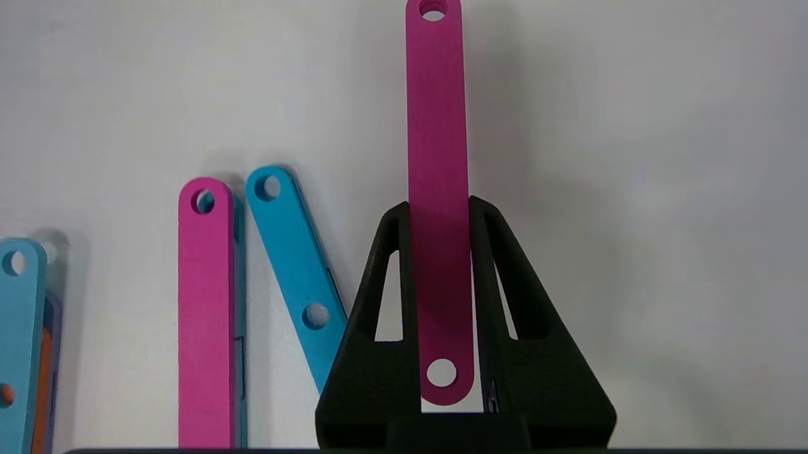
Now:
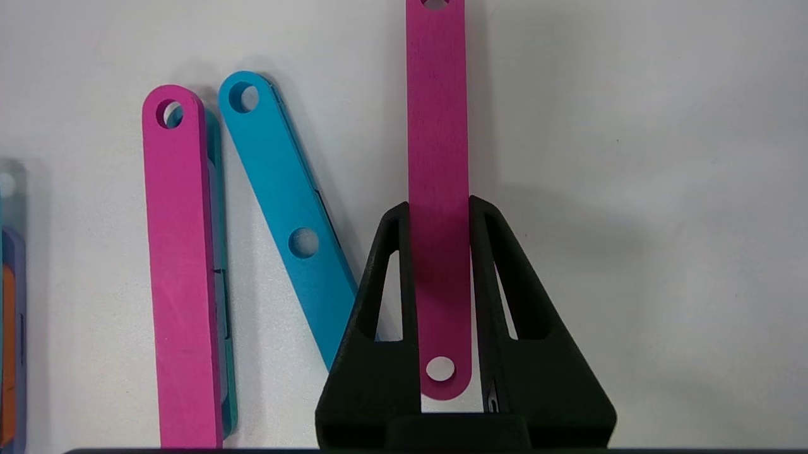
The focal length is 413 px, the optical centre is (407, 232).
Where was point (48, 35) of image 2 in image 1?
[99, 127]
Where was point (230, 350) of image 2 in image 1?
[245, 409]
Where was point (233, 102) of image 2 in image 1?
[257, 191]
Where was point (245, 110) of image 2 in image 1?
[268, 197]
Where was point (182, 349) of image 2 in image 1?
[202, 409]
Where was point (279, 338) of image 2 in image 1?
[290, 399]
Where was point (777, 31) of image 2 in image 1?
[711, 149]
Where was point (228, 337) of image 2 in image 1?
[243, 397]
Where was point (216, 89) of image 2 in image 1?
[242, 179]
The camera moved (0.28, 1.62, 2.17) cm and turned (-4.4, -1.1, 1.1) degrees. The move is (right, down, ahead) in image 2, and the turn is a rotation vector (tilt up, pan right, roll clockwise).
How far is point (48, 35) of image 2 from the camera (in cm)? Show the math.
In image 1: (99, 127)
Lens distortion: small
Without the rotation = (99, 127) rotated by (4.4, 1.1, -1.1) degrees = (102, 100)
Disparity in y = 100 - 35 = 65 px
Pixels from centre = 100 - 232 = -132 px
Depth = (focal length * move down - pixels from centre * move ahead) / disparity = (413 * 1.62 - (-132) * 2.17) / 65 = (669.06 - (-286.44)) / 65 = 955.5 / 65 = 14.7 cm
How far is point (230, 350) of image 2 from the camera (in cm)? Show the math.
In image 1: (245, 409)
Lens distortion: small
Without the rotation = (245, 409) rotated by (4.4, 1.1, -1.1) degrees = (262, 374)
Disparity in x = 262 - 230 = 32 px
Pixels from centre = 262 - 407 = -145 px
Depth = (focal length * move right - pixels from centre * move ahead) / disparity = (413 * 0.28 - (-145) * 2.17) / 32 = (115.64 - (-314.65)) / 32 = 430.29 / 32 = 13.4 cm
